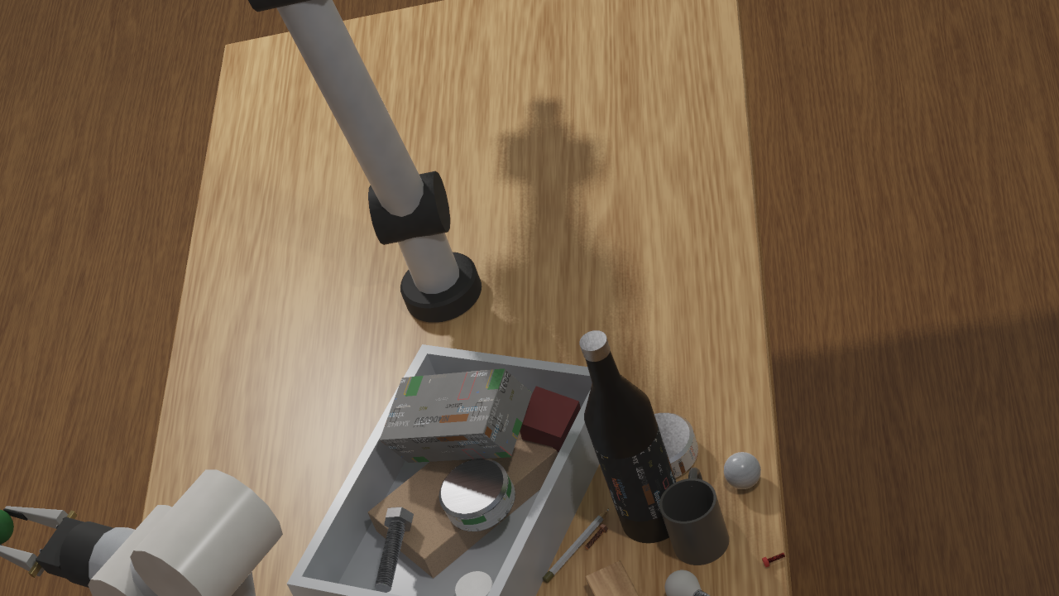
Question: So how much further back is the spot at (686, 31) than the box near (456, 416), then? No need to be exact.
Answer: 0.6 m

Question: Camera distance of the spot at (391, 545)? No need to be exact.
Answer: 2.6 m

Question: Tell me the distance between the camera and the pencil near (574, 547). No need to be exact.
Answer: 2.6 m

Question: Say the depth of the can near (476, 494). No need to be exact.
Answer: 2.6 m

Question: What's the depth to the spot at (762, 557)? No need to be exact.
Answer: 2.6 m

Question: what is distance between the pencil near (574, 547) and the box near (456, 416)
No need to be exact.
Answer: 0.2 m

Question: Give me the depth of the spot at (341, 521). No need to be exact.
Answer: 2.7 m

